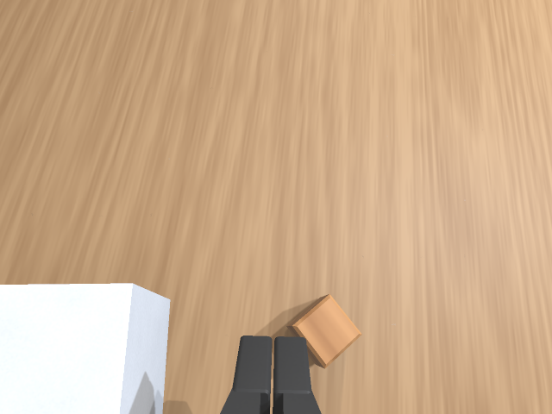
The camera depth at the surface at <29, 29> is 20.4 cm.
In the end effector's own frame, reaching the surface at <112, 77> takes a move of 9.1 cm to the left, 8.0 cm up and 12.7 cm forward.
To center on the cube at <324, 330>, the arm must translate right.
Depth-wise, along the approach, the cube at <324, 330> lies in front of the fingers by 4.2 cm.
In the camera picture, the jaws need to travel toward the surface at <29, 29> by going up.
Along where the gripper points, the separation between its tips and the surface at <489, 279> is 8.3 cm.
With respect to the fingers, the surface at <489, 279> is located on the right.
